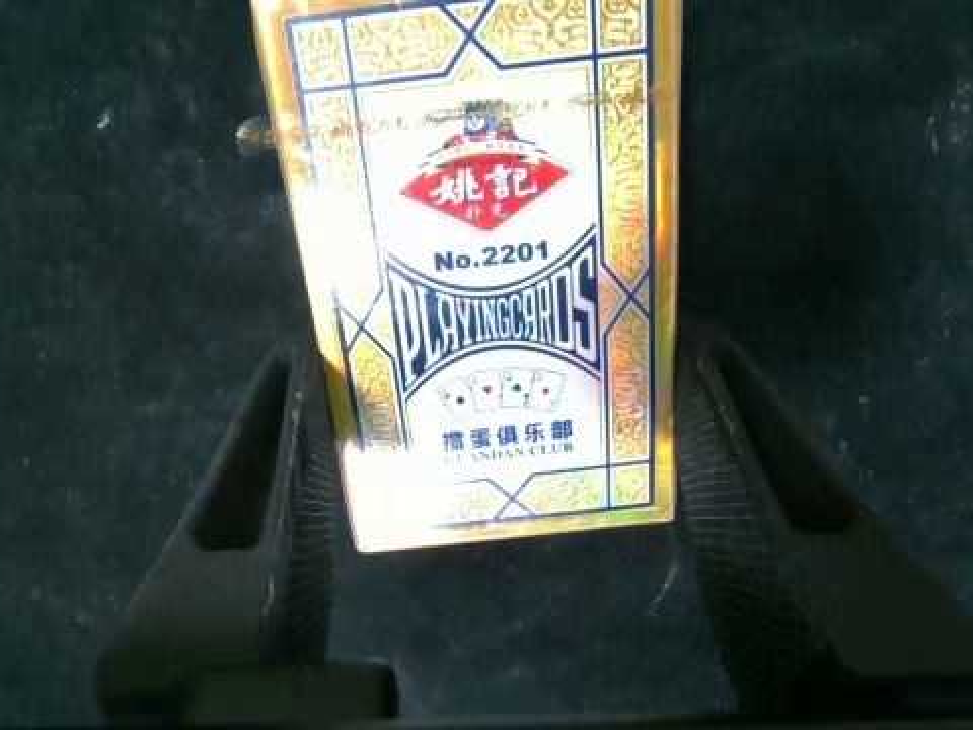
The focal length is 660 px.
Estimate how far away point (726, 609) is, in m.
0.094
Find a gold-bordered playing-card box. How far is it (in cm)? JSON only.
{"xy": [475, 118], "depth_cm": 9.7}
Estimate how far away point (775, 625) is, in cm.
7.9
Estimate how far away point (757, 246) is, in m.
0.123
